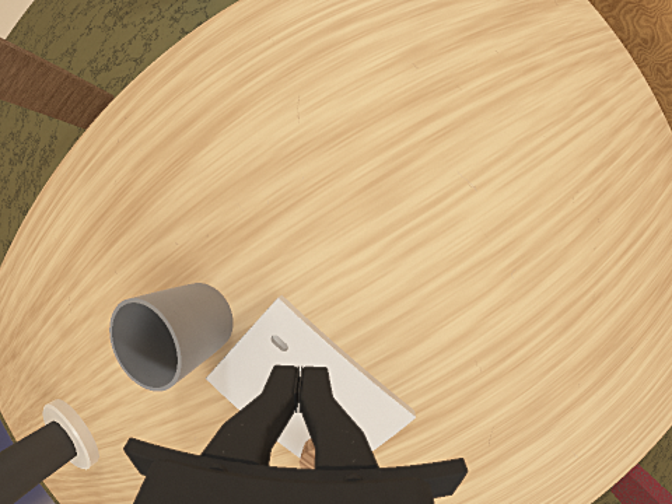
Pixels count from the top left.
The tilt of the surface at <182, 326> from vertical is 0 deg.
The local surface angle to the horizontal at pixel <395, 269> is 0 deg.
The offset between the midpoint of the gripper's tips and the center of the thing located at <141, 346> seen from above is 3.3 in.
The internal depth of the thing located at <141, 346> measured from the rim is 2.3 in.
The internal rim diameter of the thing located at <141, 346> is 1.8 in.
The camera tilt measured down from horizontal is 85 deg.
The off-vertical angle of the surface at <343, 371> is 89 deg.
